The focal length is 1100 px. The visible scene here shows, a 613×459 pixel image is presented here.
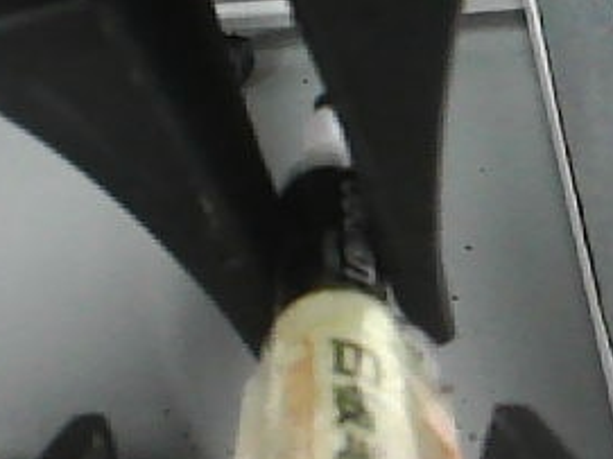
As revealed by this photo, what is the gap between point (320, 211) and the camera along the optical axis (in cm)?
14.9

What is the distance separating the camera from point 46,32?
107 mm

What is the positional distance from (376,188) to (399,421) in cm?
2.8

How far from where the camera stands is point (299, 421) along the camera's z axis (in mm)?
114

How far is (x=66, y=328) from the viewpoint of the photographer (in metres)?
1.13

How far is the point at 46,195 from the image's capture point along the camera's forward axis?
47.22 inches

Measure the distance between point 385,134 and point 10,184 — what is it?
1133 millimetres

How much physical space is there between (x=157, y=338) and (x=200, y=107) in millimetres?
1007

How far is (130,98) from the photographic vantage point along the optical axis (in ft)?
0.38

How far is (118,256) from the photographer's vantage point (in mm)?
1162

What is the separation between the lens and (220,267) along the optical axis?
0.14 metres

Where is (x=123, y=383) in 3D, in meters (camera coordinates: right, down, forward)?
(-0.181, 0.151, 1.099)

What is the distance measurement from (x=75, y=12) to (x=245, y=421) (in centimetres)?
4.9

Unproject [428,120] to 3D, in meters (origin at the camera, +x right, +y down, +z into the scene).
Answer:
(0.014, -0.012, 0.123)

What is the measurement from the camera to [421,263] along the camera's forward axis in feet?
0.45

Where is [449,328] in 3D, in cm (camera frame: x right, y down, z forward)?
(1.9, 1.3, 14.9)

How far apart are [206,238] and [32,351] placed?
1.03 m

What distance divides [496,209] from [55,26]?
42.53 inches
